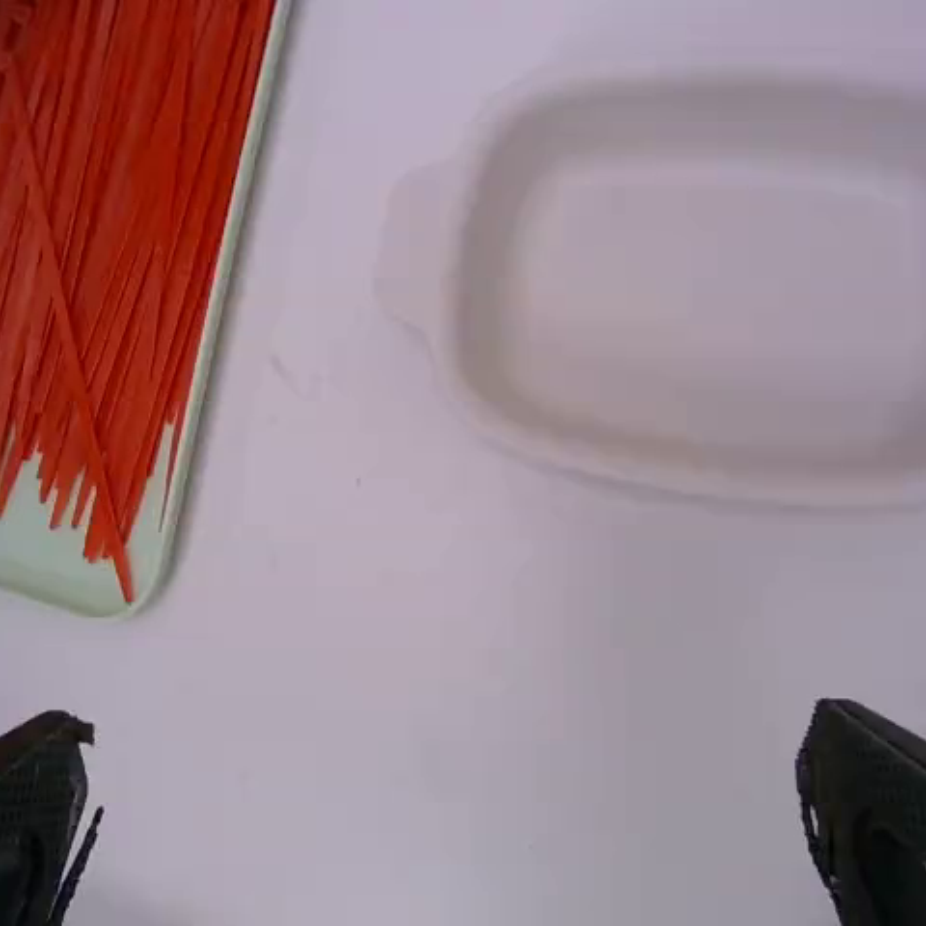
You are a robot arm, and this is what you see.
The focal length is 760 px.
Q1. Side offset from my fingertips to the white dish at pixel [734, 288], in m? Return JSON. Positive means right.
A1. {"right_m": 0.108}

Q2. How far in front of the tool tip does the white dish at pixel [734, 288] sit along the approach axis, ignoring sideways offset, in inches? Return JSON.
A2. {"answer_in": 8.5}

